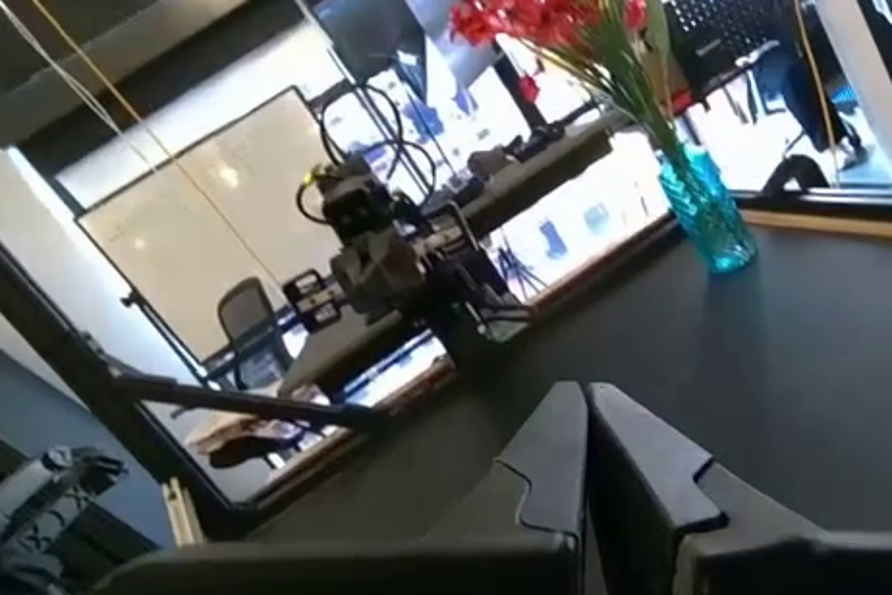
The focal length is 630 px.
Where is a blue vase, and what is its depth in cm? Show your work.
Location: (701, 201)
Edges: (678, 156), (734, 269)
Size in pixels = √((734 − 678)² + (269 − 156)²) = 126 px
Actual size ≈ 12.3 cm
Depth = focal length × actual size / size in pixels = 630 × 12.3 / 126 = 61.5 cm
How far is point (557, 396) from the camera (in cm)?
9.8
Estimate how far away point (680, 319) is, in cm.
58.6
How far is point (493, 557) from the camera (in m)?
0.036
